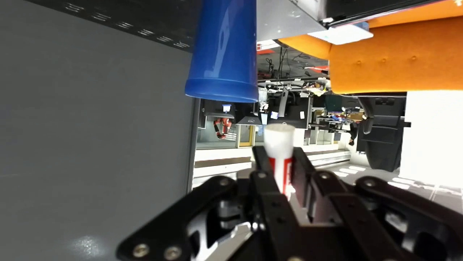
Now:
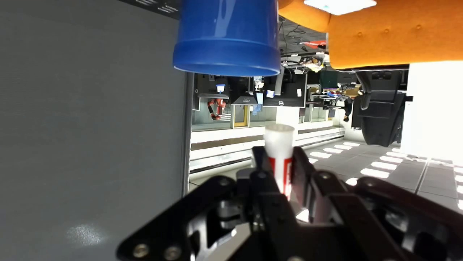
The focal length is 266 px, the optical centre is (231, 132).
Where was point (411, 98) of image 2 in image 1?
[409, 124]
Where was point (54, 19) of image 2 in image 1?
[90, 49]
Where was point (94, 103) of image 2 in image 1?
[115, 118]
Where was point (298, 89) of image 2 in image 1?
[301, 111]
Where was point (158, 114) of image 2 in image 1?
[168, 129]
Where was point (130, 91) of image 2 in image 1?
[145, 109]
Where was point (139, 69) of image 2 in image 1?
[154, 90]
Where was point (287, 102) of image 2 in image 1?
[290, 124]
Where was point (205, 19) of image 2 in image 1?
[207, 66]
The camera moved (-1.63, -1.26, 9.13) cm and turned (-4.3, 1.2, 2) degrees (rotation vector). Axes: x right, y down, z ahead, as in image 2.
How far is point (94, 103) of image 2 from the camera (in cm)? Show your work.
Same point in image 1: (115, 118)
Lens distortion: small
Without the rotation = (115, 118) rotated by (4.3, -1.2, -2) degrees = (107, 102)
Parallax in x = 107 - 94 = 13 px
Pixels from centre = 107 - 231 = -124 px
Depth = (focal length * move right - pixels from centre * move ahead) / parallax = (266 * (-1.63) - (-124) * 9.13) / 13 = (-433.58 - (-1132.12)) / 13 = 698.54 / 13 = 53.7 cm
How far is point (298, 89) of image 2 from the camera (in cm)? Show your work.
Same point in image 1: (301, 111)
Lens distortion: small
Without the rotation = (301, 111) rotated by (4.3, -1.2, -2) degrees = (295, 89)
Parallax in x = 295 - 298 = -3 px, too small to triangulate
Depth ≈ 346.1 cm
